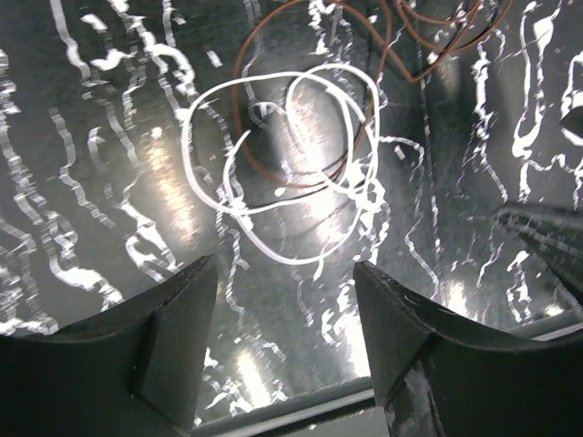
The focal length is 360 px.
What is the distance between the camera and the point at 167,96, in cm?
Roughly 22.2cm from the viewpoint.
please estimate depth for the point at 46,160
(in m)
It's 0.225m away.
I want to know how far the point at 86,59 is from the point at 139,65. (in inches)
That's roughly 1.2in.
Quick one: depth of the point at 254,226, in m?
Around 0.262m.
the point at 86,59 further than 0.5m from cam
no
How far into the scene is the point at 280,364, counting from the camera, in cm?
31.2cm or so.
